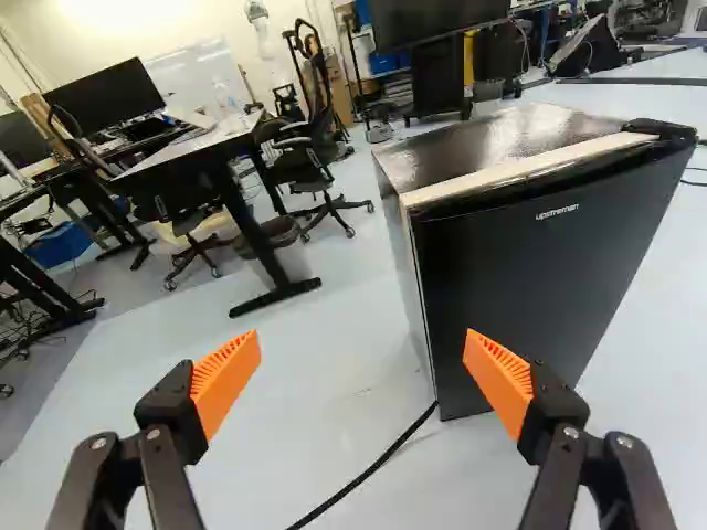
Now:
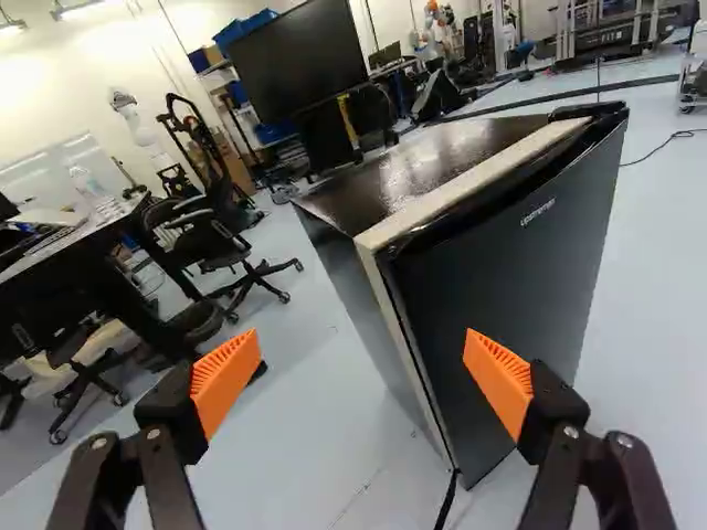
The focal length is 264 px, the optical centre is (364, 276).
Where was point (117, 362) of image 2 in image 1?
[219, 245]
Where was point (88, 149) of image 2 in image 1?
[220, 51]
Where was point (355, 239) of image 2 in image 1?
[400, 196]
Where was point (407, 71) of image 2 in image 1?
[561, 8]
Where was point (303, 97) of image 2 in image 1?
[427, 27]
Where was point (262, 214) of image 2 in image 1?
[352, 150]
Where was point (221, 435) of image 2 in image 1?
[277, 320]
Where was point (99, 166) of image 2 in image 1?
[227, 73]
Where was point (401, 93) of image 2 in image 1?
[546, 35]
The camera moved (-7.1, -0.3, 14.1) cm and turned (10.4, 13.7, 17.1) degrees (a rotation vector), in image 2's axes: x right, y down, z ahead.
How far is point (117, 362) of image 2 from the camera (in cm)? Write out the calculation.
In image 1: (219, 245)
Lens distortion: small
With the camera's turn undone = (219, 245) rotated by (-10.4, -13.7, -17.1) degrees = (125, 355)
Shift in x = 125 - 117 = 8 px, too small to triangulate
Depth: about 176.0 cm
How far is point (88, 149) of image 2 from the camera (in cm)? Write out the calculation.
In image 1: (220, 51)
Lens distortion: too large to triangulate
Depth: about 323.4 cm
